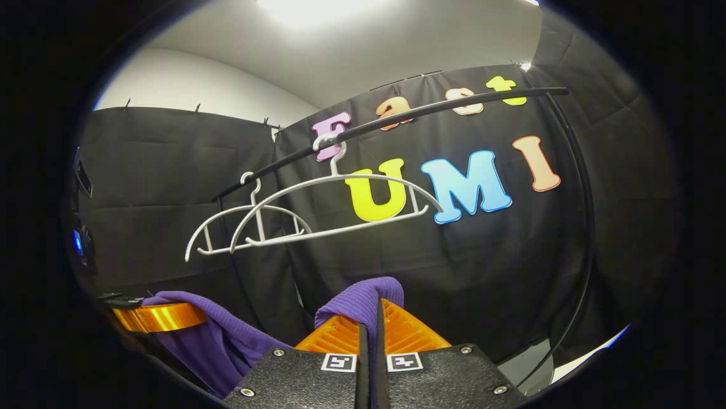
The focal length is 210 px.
Prompt: Estimate how far from the lens the point at [297, 267] is.
Options: 0.303 metres | 1.032 metres | 0.559 metres
Response: 1.032 metres

Prompt: Estimate how far from the lens the point at [397, 93] is.
Options: 0.652 metres | 1.024 metres
Response: 1.024 metres

Prompt: Estimate how far from the lens the point at [515, 134] is.
Options: 0.692 metres | 0.323 metres | 3.178 metres | 1.483 metres
Response: 0.692 metres

Prompt: Estimate how far from the lens the point at [314, 97] is.
Options: 4.565 metres | 2.417 metres
Response: 2.417 metres

Prompt: Estimate how far from the lens the point at [244, 310] is.
Options: 0.319 metres | 0.700 metres | 0.473 metres | 0.215 metres
Response: 0.700 metres

Prompt: Estimate how far from the lens the point at [491, 244] is.
Options: 0.677 metres | 0.402 metres
Response: 0.677 metres

